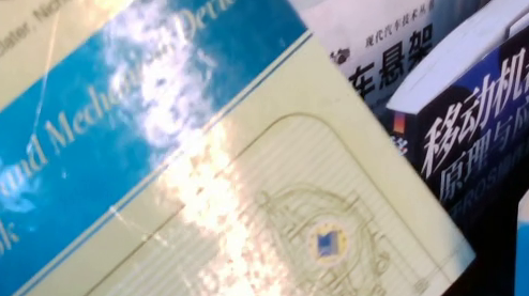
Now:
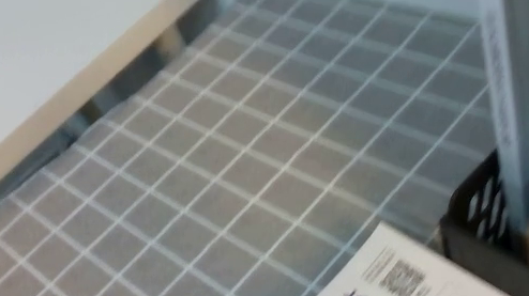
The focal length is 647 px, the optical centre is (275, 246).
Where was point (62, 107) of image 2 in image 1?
out of view
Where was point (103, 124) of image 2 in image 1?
out of view
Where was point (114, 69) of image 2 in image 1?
out of view
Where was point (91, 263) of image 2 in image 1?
out of view
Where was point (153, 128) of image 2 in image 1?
out of view
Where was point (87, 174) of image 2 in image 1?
out of view
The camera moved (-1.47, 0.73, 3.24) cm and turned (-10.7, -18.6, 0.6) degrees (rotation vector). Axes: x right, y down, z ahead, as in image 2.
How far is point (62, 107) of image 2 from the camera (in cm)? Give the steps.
In image 1: out of view, so can't triangulate
Estimated depth ≈ 73.0 cm
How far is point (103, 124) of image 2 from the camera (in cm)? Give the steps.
In image 1: out of view, so can't triangulate
Estimated depth ≈ 64.6 cm
